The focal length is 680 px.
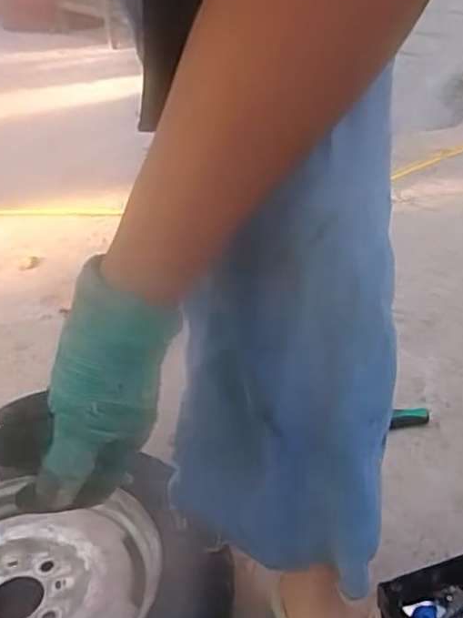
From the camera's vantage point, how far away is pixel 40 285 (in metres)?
1.499

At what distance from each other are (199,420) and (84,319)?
205 mm

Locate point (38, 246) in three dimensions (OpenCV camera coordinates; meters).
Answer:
(-0.416, -0.125, 1.604)

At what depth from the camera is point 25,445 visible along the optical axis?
0.412m

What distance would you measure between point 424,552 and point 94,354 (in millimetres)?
570

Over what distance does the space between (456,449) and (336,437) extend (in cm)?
52.6

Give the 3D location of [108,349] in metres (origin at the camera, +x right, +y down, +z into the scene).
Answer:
(-0.061, 0.022, 0.358)

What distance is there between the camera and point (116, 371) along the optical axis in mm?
358

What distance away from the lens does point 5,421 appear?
1.371 ft

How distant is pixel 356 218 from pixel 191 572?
41.4cm

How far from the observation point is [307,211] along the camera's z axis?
15.16 inches

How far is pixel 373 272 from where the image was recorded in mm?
410

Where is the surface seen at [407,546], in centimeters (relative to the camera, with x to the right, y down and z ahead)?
(21.2, 28.8, 77.9)

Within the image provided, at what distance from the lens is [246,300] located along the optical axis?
437 mm

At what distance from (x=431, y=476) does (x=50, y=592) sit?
1.619 feet

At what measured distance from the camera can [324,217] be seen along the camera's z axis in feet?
1.260

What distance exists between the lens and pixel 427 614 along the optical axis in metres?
0.649
